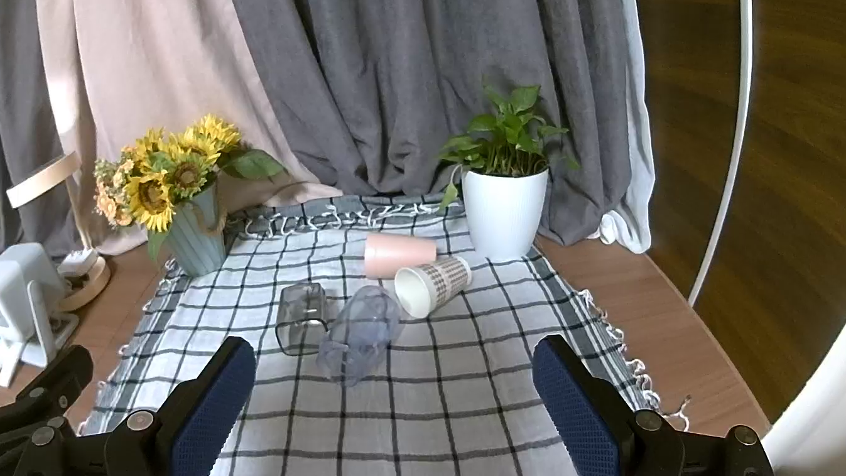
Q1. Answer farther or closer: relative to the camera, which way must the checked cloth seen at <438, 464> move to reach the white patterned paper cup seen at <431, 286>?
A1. farther

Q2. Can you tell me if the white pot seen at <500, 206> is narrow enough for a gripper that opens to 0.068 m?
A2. no

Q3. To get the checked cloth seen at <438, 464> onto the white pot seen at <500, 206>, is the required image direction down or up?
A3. up

